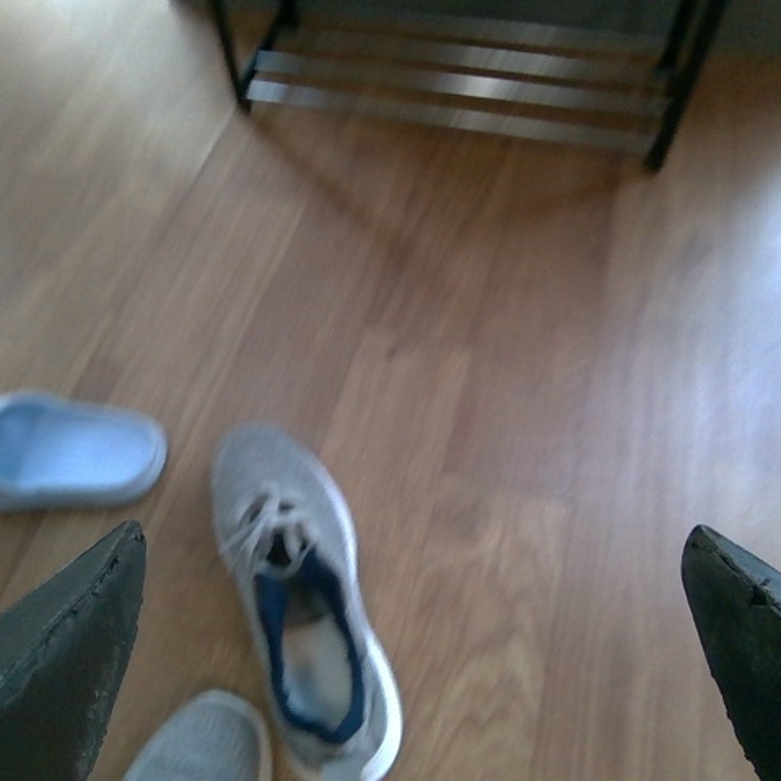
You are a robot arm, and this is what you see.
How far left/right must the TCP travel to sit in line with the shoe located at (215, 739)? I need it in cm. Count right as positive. -10.3
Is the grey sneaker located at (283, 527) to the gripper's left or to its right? left
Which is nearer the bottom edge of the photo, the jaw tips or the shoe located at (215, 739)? The shoe located at (215, 739)
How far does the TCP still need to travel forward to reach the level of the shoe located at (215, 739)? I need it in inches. 6.8
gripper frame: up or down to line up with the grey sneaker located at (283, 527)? down
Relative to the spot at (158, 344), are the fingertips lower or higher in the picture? Lower
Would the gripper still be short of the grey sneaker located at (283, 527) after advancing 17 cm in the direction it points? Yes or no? Yes
